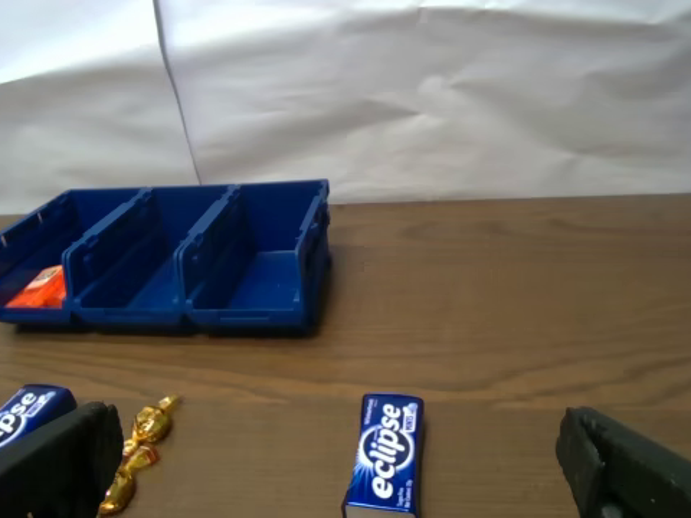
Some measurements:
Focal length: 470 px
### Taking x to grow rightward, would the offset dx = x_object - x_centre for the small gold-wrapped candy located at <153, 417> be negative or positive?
Negative

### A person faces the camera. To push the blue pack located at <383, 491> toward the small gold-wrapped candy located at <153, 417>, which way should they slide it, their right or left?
Right

